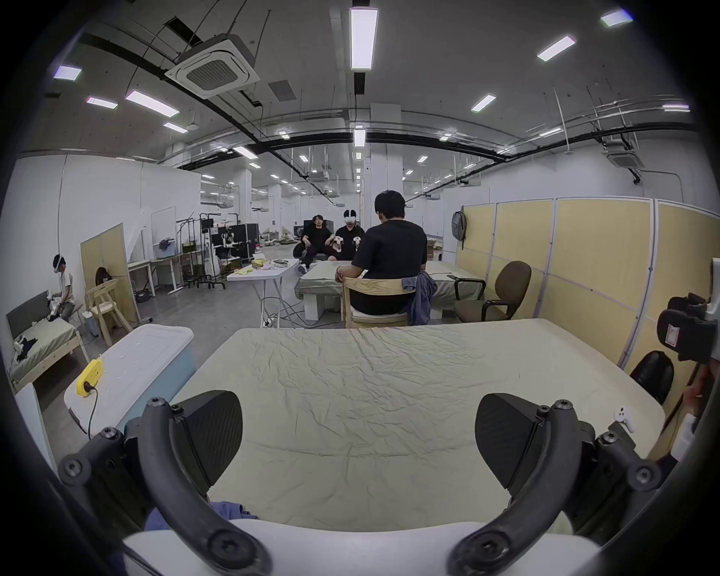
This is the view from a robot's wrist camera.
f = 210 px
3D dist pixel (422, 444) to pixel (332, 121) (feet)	22.4
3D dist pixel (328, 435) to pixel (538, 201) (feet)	7.7
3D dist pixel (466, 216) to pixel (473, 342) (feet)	8.7
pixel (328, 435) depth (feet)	1.6
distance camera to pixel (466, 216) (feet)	9.6
